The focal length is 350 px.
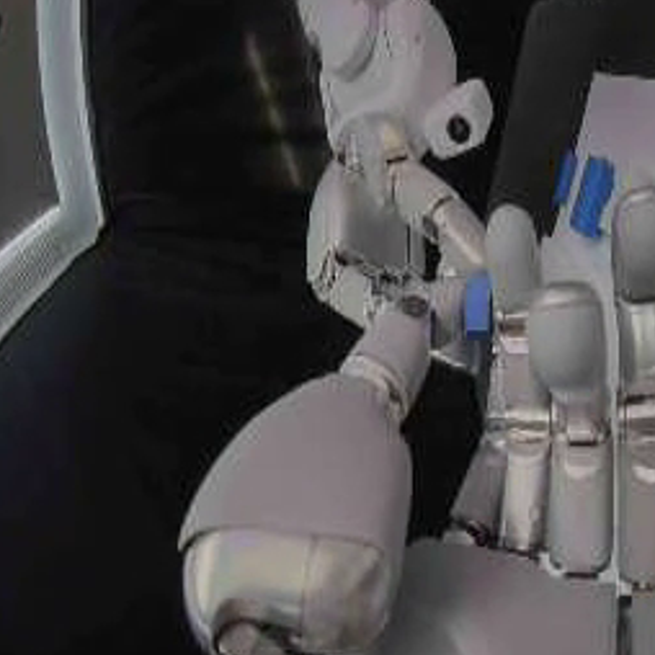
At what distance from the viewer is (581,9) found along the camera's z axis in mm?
288

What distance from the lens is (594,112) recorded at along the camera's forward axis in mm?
260

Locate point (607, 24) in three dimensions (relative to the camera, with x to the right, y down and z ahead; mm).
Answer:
(274, -272, 235)

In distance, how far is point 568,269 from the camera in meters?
0.30

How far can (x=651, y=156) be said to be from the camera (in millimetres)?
175

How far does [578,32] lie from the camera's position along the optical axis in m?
0.30

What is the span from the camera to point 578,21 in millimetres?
296

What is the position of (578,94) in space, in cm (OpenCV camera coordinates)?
(27.6, -22.8, 29.9)

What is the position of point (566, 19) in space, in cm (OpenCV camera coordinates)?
(29.9, -35.4, 33.2)

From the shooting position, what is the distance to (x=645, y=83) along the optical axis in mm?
179

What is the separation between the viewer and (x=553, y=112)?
0.37 meters

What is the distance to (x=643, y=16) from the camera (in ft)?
0.58
